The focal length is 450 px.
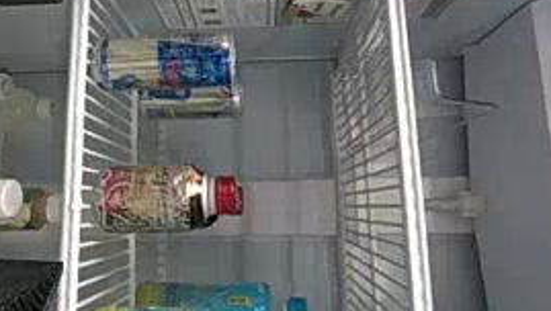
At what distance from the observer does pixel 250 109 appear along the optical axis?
72.5 cm

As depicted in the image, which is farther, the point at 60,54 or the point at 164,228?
the point at 60,54

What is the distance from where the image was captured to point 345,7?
0.522 metres

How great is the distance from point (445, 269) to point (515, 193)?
167mm

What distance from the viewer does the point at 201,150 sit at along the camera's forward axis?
0.718m

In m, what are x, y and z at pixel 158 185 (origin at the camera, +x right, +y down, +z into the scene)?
(-0.108, 0.027, 0.404)

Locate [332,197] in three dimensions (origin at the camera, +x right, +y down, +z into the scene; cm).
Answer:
(8.5, 6.3, 69.9)

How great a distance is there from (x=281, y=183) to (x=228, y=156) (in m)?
0.096

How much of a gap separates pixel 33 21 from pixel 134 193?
286mm

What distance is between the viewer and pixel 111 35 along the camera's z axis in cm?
47.4

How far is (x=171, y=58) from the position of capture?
397mm

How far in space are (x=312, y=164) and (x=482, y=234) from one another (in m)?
0.257

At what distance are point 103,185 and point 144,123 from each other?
0.769 feet

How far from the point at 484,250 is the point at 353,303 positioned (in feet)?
0.658

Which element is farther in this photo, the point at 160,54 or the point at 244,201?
the point at 244,201

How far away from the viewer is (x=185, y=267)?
0.694 metres

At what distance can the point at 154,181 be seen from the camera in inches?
15.95

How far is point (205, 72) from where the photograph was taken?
40.3cm

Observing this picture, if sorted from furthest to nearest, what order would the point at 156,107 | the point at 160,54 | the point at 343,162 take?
the point at 343,162 > the point at 156,107 > the point at 160,54

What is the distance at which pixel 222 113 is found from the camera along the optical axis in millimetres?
562

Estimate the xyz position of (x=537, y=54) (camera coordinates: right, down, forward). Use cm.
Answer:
(29.4, -11.6, 53.3)

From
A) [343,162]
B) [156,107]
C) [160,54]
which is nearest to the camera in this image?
[160,54]

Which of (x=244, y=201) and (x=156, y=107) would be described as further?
(x=244, y=201)
